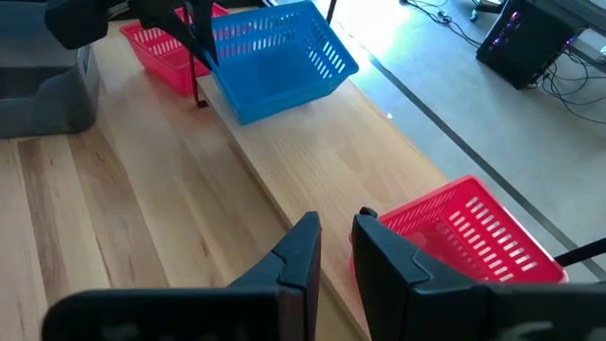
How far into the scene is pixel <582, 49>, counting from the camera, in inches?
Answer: Roughly 100.9 inches
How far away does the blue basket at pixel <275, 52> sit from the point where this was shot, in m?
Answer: Roughly 0.429 metres
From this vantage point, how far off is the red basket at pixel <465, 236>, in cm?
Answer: Roughly 31.0 centimetres
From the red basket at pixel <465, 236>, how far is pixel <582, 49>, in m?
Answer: Roughly 3.298 metres
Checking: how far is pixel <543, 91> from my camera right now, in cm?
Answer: Roughly 243.5 centimetres
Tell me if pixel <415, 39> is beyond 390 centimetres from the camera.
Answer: No
